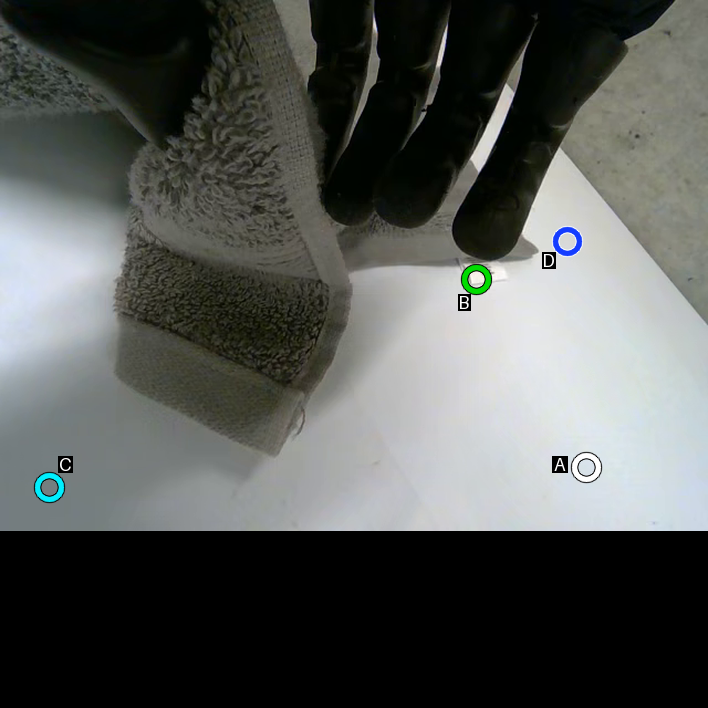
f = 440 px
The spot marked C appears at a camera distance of 6 inches.
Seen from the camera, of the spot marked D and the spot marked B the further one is the spot marked D.
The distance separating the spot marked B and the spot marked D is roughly 8 inches.
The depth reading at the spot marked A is 11 inches.
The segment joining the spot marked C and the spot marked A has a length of 12 inches.
